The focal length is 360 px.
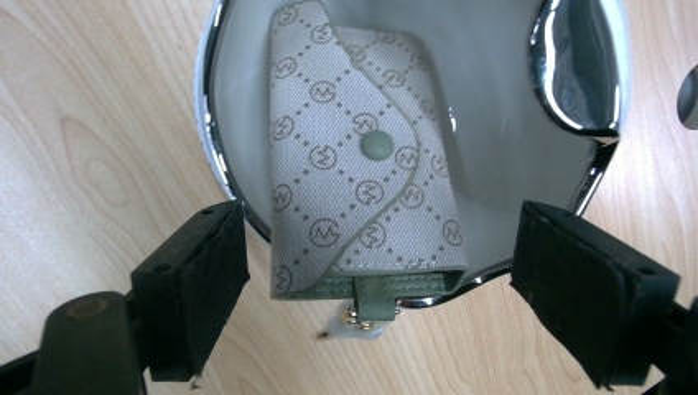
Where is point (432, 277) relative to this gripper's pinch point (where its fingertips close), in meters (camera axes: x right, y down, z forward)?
(0.019, 0.020, 0.006)

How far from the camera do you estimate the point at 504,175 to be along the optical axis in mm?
129

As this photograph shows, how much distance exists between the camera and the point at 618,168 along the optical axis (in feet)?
0.852

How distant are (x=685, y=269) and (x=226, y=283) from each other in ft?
1.289

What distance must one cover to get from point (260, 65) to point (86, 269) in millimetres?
135

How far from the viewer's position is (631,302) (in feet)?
0.200

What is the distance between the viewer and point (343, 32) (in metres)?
0.138

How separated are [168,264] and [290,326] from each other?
6.31 inches

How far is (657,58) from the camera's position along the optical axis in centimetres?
24.7

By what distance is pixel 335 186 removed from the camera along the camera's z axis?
107 mm

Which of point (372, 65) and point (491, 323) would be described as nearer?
point (372, 65)

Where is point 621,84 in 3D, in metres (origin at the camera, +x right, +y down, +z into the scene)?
(0.068, -0.028, 0.088)

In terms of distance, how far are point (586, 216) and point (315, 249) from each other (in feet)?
0.801

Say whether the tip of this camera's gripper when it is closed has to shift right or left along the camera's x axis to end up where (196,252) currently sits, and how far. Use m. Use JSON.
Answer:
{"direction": "left", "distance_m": 0.039}

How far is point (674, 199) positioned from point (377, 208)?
1.011ft

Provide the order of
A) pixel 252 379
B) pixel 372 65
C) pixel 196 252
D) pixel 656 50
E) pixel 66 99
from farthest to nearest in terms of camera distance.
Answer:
pixel 656 50 > pixel 252 379 > pixel 66 99 > pixel 372 65 > pixel 196 252

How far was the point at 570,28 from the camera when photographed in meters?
0.084

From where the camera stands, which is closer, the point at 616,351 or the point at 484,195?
the point at 616,351

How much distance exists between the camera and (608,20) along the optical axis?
0.267 ft

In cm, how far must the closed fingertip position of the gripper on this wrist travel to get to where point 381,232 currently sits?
0.6

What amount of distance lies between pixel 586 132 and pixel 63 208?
0.208 m

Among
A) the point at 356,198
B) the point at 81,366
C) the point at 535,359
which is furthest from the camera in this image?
the point at 535,359

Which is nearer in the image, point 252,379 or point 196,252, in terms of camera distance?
point 196,252

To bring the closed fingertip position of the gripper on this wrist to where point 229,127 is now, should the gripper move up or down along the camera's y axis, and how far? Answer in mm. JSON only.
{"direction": "up", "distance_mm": 29}

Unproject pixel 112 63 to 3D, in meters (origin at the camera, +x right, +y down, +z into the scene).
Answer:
(-0.105, -0.060, 0.158)

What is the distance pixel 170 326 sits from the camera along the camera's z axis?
2.54 inches

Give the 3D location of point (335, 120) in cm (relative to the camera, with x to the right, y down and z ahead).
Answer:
(-0.4, -2.5, 11.6)
